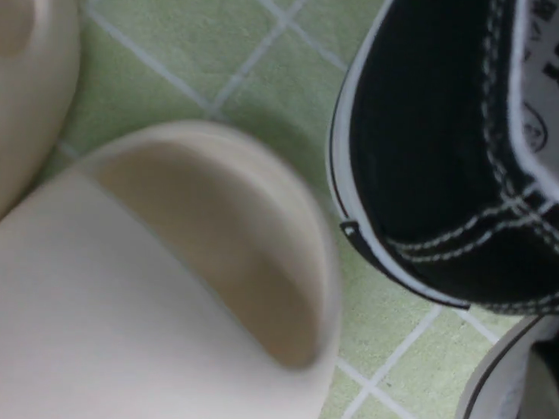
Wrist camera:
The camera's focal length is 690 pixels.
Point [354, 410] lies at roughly 22.7 cm from the camera.
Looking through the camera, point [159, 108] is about 22.1 cm away.
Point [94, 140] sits 22.0 cm from the camera.
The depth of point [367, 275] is 22.7 cm.
